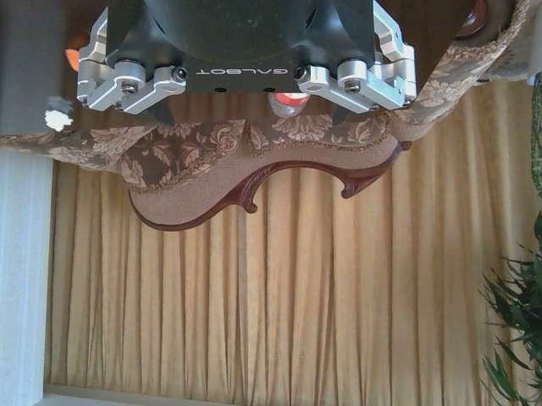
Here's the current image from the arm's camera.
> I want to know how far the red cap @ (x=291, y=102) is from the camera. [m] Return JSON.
{"answer_m": 0.51}
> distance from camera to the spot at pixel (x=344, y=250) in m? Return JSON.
{"answer_m": 2.35}
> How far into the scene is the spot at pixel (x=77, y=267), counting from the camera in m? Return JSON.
{"answer_m": 2.82}
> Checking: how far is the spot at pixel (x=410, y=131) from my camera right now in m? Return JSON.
{"answer_m": 1.63}
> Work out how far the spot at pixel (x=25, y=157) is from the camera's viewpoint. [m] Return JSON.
{"answer_m": 2.21}
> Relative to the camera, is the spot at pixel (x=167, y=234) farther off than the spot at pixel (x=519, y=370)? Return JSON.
{"answer": true}
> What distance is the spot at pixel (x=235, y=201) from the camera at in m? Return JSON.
{"answer_m": 2.01}
